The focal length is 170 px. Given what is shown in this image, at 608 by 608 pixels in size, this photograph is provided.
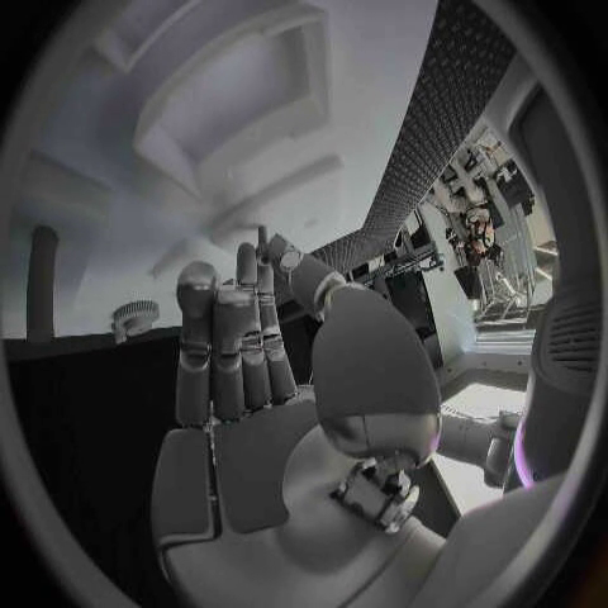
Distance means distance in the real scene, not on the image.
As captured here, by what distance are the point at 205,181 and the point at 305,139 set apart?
0.060 metres

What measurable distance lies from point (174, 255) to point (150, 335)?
10.09 inches

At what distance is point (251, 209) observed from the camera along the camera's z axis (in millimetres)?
114

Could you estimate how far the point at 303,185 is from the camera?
0.109 metres

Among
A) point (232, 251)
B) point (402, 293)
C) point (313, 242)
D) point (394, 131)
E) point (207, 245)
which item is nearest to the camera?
point (394, 131)

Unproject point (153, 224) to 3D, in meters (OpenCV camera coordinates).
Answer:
(-0.092, -0.040, 0.081)

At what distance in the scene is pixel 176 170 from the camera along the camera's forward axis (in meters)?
0.062

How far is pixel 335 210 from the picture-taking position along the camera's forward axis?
0.165m

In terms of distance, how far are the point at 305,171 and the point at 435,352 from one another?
4.160m

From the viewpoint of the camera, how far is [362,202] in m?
0.177

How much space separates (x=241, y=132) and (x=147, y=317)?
0.198 metres

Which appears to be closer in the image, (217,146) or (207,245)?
(217,146)

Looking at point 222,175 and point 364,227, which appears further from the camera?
point 364,227

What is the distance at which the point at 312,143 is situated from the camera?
8.5 centimetres

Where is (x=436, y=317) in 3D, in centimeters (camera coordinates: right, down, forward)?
(273.1, 22.2, 275.4)

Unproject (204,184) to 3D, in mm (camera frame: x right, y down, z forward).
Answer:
(-54, -54, 79)

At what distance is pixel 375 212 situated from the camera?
230 millimetres

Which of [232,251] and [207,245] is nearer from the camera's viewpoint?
[207,245]

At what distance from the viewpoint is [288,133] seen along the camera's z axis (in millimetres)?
74

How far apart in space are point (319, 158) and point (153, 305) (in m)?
0.215

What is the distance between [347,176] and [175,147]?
0.125 meters

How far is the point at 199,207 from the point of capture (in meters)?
0.092

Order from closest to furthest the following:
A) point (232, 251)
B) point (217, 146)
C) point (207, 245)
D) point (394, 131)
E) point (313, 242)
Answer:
point (217, 146), point (394, 131), point (207, 245), point (232, 251), point (313, 242)
